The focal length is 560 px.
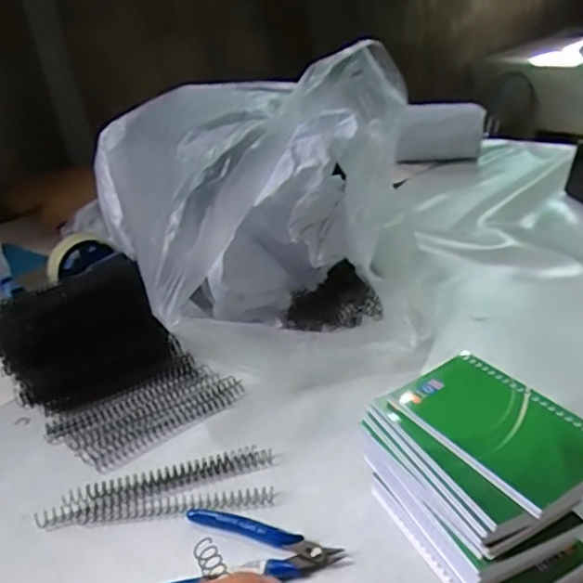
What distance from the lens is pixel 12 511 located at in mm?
454

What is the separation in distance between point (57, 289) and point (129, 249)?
5.61 inches

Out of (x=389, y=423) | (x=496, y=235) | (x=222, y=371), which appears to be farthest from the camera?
(x=496, y=235)

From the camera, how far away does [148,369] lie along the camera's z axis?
59.1cm

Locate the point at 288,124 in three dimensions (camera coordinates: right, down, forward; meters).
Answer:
(-0.003, -0.148, 0.499)

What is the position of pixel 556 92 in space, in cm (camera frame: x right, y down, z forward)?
(96.5, -72.5, 204.4)

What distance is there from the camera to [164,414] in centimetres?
53.8

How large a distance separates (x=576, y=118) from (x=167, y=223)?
2.039 metres

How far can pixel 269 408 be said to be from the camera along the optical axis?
52.6cm

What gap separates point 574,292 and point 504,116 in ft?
3.684

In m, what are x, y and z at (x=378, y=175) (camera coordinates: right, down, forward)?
(0.095, -0.127, 0.615)

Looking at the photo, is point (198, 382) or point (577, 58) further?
point (577, 58)

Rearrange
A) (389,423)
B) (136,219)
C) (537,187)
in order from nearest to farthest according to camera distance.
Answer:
1. (389,423)
2. (136,219)
3. (537,187)

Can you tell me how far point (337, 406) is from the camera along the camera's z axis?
52.3 centimetres

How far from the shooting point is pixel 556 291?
69.3 cm

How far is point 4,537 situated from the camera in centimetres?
43.8

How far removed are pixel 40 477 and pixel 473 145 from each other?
0.976m

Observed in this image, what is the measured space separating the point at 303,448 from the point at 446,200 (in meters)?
0.600

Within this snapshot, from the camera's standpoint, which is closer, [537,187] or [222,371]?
[222,371]

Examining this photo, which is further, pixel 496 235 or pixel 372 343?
pixel 496 235

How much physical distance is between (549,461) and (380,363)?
0.230 m

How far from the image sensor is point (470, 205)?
93.7cm

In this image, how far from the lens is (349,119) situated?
2.034 ft
